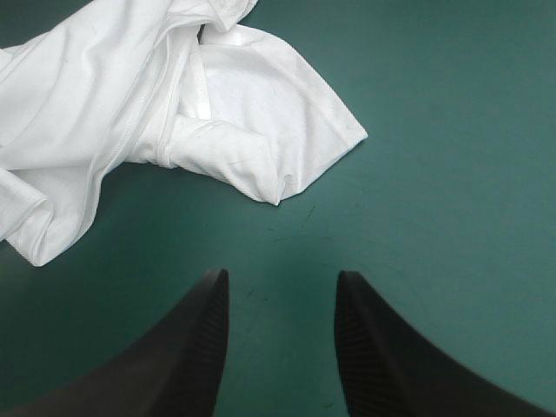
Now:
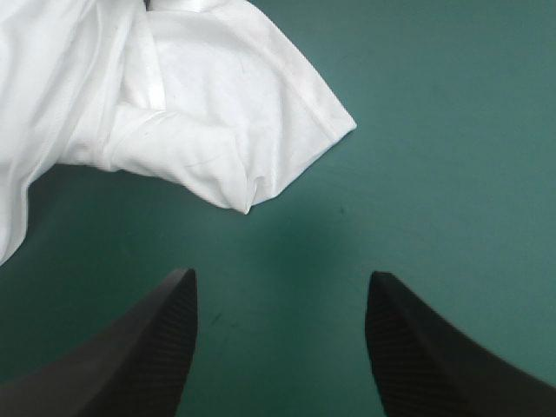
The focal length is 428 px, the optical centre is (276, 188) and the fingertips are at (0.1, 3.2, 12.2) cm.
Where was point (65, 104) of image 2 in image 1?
[137, 112]
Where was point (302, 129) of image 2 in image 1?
[323, 138]
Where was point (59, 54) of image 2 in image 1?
[136, 72]
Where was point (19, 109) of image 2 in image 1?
[101, 116]
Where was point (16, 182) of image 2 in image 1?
[94, 174]
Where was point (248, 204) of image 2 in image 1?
[277, 198]
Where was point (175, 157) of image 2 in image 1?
[221, 156]
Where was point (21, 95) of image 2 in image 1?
[102, 105]
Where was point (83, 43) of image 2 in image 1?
[153, 65]
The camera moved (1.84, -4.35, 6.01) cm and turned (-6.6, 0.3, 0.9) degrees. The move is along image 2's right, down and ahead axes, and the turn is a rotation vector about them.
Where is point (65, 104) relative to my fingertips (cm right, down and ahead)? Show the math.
In image 1: (137, 112)
Lens distortion: small
Corrected for the turn = (137, 112) rotated by (6.6, -0.3, -0.9) degrees = (129, 62)
Parallax in x = 129 − 65 = 64 px
Pixels from centre = 129 − 276 = -147 px
Depth = (focal length × move right − pixels from centre × move ahead) / parallax = (428 × 1.84 − (-147) × 6.01) / 64 = (787.52 − (-883.47)) / 64 = 1670.99 / 64 = 26.1 cm
Right of the camera ≈ -12.7 cm
Down from the camera ≈ -5.0 cm
From the fingertips = (right, down, depth) − fingertips = (-12.7, -5.0, 26.1) − (0.1, 3.2, 12.2) = (-12.8, -8.2, 13.9) cm
Between the fingers? no
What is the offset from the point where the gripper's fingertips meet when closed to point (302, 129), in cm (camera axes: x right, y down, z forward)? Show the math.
In image 1: (323, 138)
Lens distortion: small
Corrected for the turn = (323, 138) rotated by (6.6, -0.3, -0.9) degrees = (320, 86)
Parallax in y = 86 − 129 = -43 px
Pixels from centre = 86 − 188 = -102 px
Depth = (focal length × move down − pixels from centre × move ahead) / parallax = (428 × (-4.35) − (-102) × 6.01) / (-43) = (-1861.8 − (-613.02)) / (-43) = -1248.78 / (-43) = 29.0 cm
Right of the camera = (x − centre x) × depth / focal length = (302 − 276) × 29.0 / 428 = 1.8 cm
Down from the camera = (y − centre y) × depth / focal length = (129 − 188) × 29.0 / 428 = -4.0 cm
From the fingertips = (right, down, depth) − fingertips = (1.8, -4.0, 29.0) − (0.1, 3.2, 12.2) = (1.7, -7.2, 16.8) cm
Between the fingers? no
